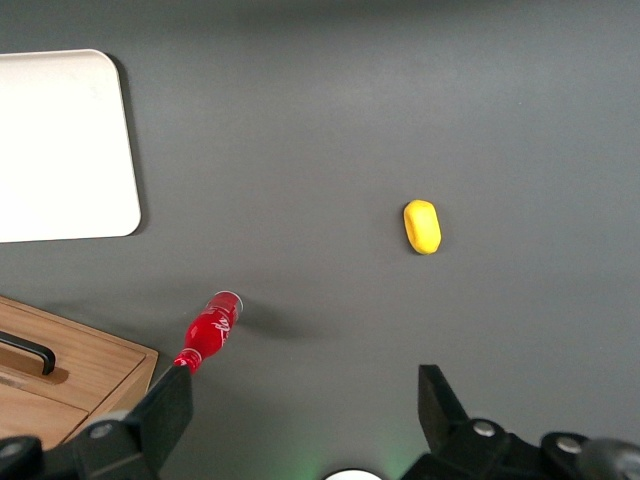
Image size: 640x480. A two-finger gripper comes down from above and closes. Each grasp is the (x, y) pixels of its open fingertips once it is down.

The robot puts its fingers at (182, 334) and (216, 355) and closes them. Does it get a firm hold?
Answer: Yes

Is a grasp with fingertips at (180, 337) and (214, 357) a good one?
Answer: Yes

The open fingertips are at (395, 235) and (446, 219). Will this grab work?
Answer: Yes

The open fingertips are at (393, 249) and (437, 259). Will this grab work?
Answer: No

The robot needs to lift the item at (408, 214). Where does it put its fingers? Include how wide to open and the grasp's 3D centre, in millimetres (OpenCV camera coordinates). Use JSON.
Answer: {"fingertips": [[399, 231], [440, 219]], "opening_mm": 64, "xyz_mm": [142, -22, 578]}

